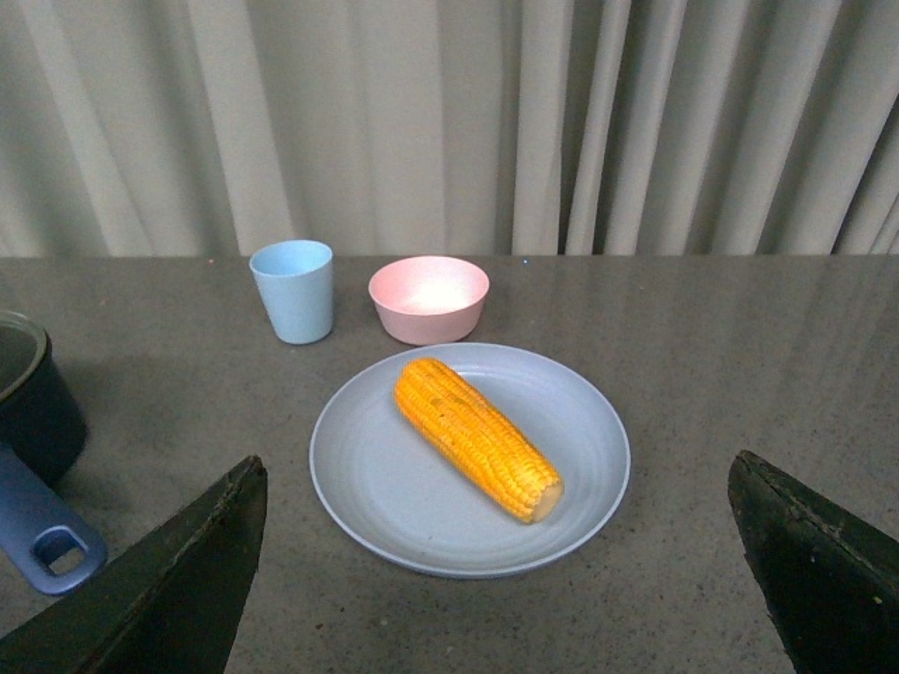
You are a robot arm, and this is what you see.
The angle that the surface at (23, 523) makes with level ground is 8 deg.
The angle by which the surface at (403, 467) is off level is 2 deg.
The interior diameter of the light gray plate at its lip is 8.4 inches.
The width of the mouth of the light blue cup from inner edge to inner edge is 2.8 inches.
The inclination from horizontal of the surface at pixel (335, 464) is 38 deg.
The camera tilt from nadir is 57 deg.
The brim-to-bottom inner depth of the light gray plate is 0.9 inches.
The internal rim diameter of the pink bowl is 4.3 inches.
